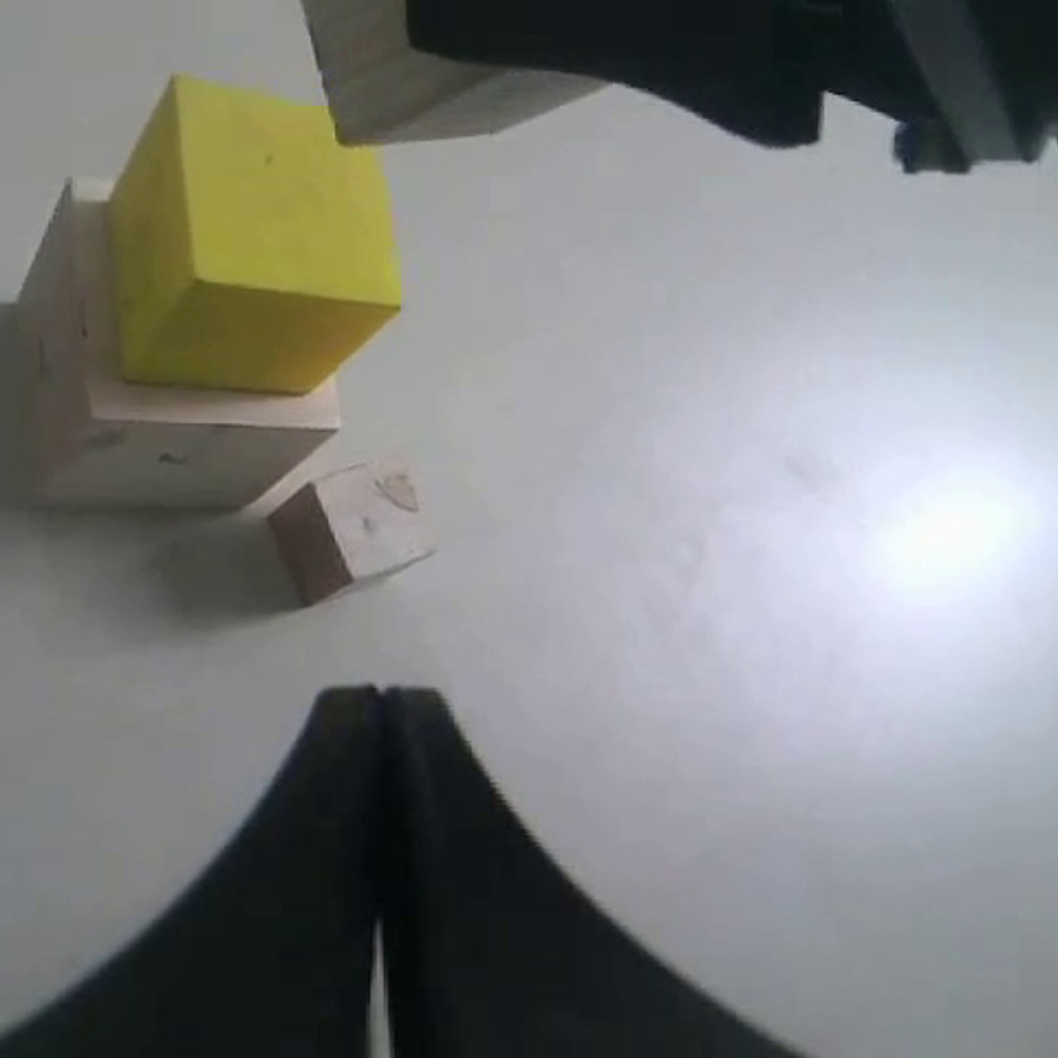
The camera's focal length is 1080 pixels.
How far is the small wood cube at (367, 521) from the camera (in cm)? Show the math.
Real size ≈ 5.5 cm
Endpoints: (282, 554), (417, 502)
Apparent size = sqrt((417 - 282)^2 + (554 - 502)^2) = 145 px
Depth = focal length * real size / apparent size = 1080 * 5.5 / 145 = 41.0 cm
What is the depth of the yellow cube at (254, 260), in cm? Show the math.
Real size ≈ 8.3 cm
Endpoints: (245, 389), (266, 97)
Apparent size = sqrt((266 - 245)^2 + (389 - 97)^2) = 293 px
Depth = focal length * real size / apparent size = 1080 * 8.3 / 293 = 30.6 cm
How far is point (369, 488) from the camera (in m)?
0.392
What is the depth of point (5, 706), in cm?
34.4
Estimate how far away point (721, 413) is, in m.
0.557
